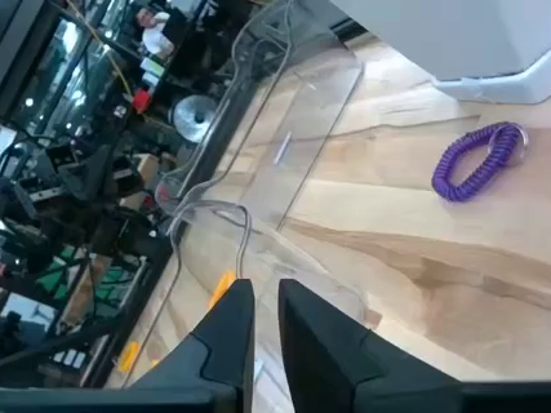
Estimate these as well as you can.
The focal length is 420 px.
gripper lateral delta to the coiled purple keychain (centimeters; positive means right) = 14.5
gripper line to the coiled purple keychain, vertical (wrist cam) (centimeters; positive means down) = -2.4
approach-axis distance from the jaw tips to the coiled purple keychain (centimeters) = 15.2
